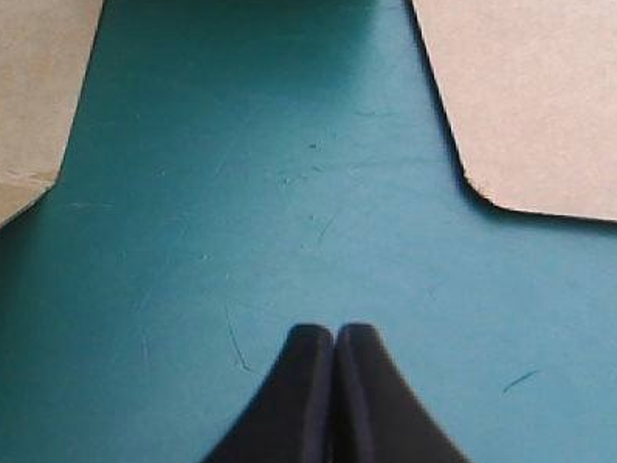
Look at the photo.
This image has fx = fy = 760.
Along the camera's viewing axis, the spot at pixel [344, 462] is 9.6 cm out.
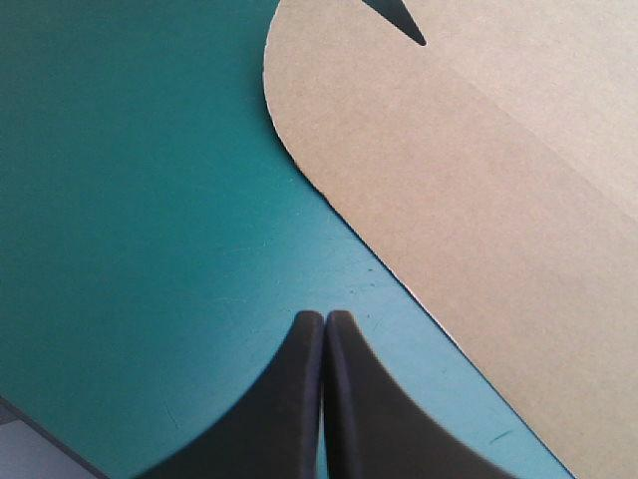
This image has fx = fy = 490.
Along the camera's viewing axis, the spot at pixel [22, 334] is 24.3 cm out.
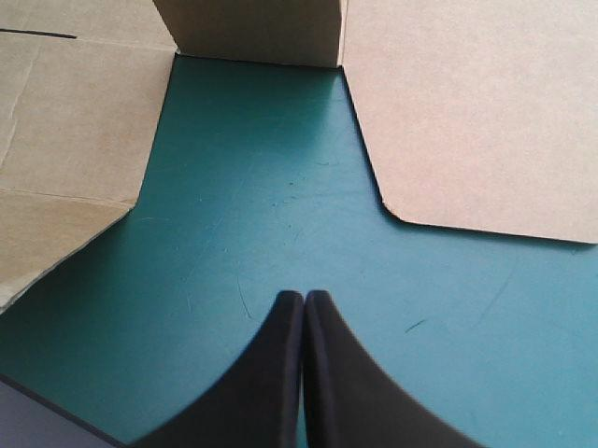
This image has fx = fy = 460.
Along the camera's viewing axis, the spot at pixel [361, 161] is 25.7 cm out.
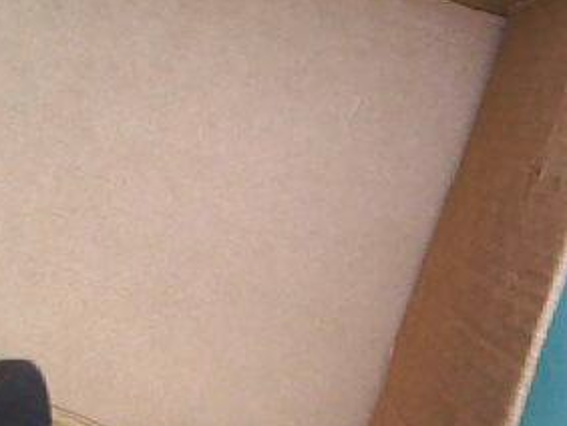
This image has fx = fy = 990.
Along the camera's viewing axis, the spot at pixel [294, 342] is 33.0 cm out.
